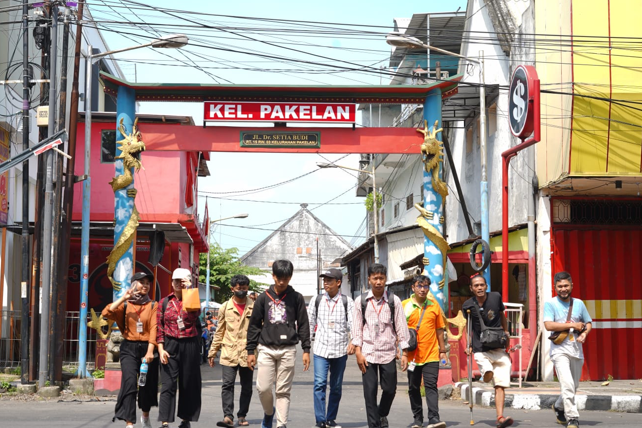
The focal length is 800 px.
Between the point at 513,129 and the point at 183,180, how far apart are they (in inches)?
544

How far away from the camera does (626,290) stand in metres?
15.5

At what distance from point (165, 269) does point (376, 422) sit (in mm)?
17173

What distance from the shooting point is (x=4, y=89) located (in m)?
17.9

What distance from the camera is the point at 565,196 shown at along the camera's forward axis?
50.5 ft

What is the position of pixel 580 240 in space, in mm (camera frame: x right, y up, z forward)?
(5009, -510, 15411)

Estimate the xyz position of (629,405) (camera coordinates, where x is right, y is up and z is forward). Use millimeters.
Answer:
(4497, -2794, 11619)

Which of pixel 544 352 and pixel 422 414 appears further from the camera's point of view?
pixel 544 352

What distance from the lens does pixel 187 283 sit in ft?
29.0

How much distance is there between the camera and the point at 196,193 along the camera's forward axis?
3062 cm

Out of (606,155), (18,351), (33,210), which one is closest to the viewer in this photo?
(606,155)

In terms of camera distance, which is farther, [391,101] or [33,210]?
[33,210]

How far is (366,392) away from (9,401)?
24.3 ft

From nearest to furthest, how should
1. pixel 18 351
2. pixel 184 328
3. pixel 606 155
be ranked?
pixel 184 328, pixel 606 155, pixel 18 351

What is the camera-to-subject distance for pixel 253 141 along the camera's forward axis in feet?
49.1

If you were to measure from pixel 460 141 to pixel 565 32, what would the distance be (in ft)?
33.7

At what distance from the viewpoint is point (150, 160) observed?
25593mm

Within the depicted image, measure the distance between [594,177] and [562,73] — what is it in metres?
2.16

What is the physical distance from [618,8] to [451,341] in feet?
22.2

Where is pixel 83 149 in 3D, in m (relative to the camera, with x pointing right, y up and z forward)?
(-7.36, 2.00, 24.59)

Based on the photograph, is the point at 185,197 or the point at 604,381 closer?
the point at 604,381

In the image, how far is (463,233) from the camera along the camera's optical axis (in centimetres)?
2503

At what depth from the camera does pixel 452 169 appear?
20617mm
